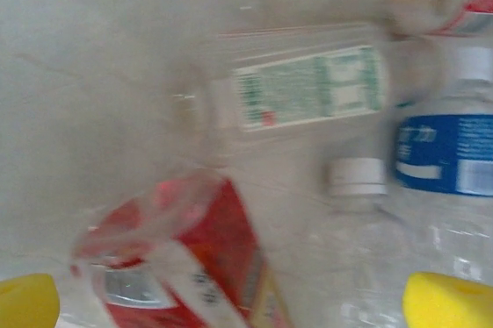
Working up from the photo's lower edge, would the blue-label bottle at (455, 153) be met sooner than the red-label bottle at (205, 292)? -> No
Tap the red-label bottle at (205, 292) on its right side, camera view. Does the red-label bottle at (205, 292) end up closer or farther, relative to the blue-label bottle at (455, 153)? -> Farther
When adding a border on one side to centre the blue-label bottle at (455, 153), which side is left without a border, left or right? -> Left
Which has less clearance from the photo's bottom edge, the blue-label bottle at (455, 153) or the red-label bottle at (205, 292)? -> The red-label bottle
